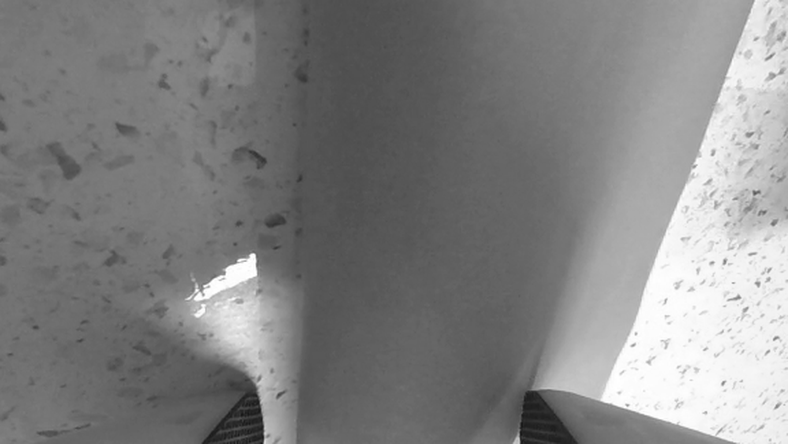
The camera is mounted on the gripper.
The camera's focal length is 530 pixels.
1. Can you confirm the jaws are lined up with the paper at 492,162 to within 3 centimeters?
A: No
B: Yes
A: No
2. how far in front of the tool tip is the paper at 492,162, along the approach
0.7 centimeters.
